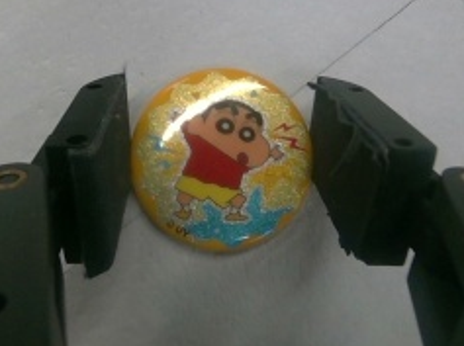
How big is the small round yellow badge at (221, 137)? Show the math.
True span ≈ 4.0 cm
Edge pixels: (221, 69), (221, 251)
Apparent span = 251 - 69 = 182 px
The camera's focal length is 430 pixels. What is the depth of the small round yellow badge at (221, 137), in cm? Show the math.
Depth = focal length * true span / apparent span = 430 * 4.0 / 182 = 9.5 cm
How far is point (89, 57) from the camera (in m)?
0.109
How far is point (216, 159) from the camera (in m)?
0.092
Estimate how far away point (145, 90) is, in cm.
10.8
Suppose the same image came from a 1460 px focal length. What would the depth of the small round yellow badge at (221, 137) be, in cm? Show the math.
Depth = focal length * true span / apparent span = 1460 * 4.0 / 182 = 32.1 cm
